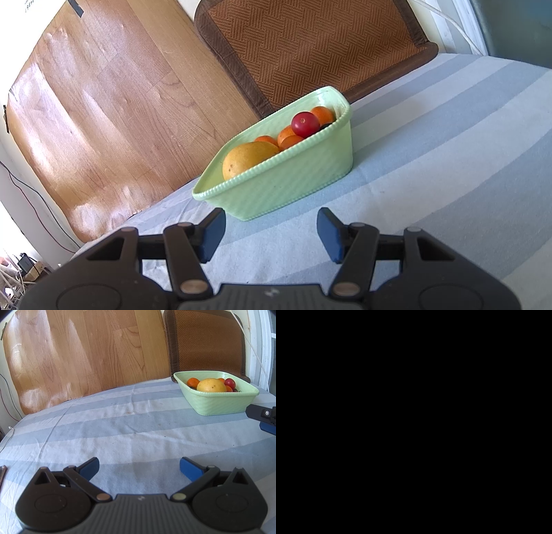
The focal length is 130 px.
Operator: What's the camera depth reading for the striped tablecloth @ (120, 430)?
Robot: Roughly 0.228 m.
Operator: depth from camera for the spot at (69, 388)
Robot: Approximately 0.460 m.
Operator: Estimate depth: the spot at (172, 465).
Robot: Close to 0.155 m.
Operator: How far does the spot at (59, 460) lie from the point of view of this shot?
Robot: The camera is 0.190 m from the spot at (59, 460).
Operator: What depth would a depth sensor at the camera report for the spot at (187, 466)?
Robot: The spot at (187, 466) sits about 0.123 m away.
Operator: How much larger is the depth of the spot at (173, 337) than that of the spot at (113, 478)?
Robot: It's 0.201 m deeper.
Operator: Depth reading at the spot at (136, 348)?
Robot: Depth: 0.392 m.
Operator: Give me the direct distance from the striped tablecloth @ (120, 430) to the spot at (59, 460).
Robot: It's about 0.127 m.
